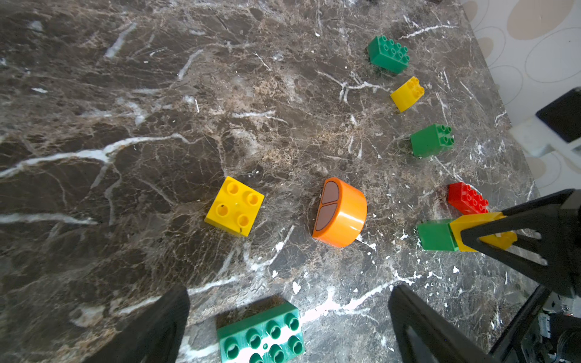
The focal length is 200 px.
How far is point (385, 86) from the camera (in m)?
0.319
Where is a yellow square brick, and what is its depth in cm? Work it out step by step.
Location: (234, 206)
Edges: (215, 198), (255, 218)
Span in the image = √((255 - 215)² + (218 - 198)²) = 45 px
Actual span ≈ 3.1 cm
Depth = focal length · actual span / span in the image = 200 · 3.1 / 45 = 13.8 cm
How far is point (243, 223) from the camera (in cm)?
14.5
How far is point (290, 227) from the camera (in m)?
0.201
